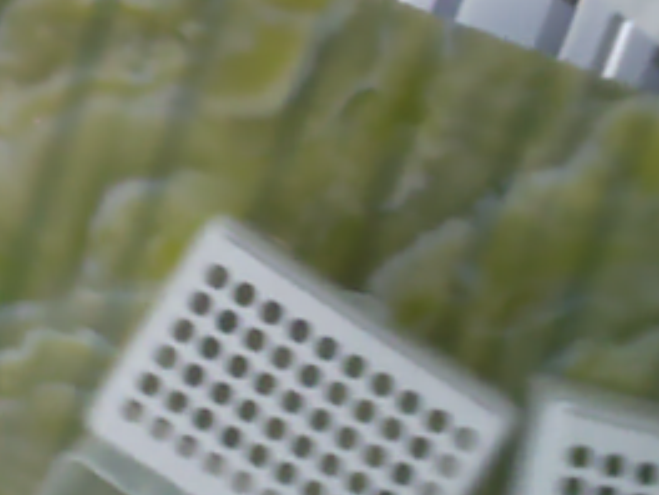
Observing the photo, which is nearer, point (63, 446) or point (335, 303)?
point (335, 303)

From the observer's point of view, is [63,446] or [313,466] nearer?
[313,466]

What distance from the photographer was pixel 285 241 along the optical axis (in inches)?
16.20

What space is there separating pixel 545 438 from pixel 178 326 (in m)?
0.121

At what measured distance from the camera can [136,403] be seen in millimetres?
360

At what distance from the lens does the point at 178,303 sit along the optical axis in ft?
1.175

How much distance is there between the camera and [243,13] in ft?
1.339

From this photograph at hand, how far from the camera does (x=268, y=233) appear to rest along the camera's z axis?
412 mm

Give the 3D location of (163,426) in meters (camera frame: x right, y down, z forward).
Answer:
(-0.053, 0.057, 0.359)

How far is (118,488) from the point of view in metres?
0.417

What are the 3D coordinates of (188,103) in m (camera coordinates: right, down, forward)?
(-0.052, -0.053, 0.410)

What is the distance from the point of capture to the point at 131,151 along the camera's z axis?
0.412 metres

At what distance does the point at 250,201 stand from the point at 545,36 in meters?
0.121

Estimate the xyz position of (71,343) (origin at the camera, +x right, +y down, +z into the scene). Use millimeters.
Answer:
(-96, 36, 417)

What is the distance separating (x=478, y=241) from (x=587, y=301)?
4.5 centimetres

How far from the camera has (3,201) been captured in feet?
1.362

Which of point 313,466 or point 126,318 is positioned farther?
point 126,318

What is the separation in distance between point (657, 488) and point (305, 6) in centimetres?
20.3

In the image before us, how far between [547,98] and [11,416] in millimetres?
229

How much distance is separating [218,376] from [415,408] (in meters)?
0.064

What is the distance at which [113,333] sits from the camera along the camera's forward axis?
41.6 cm
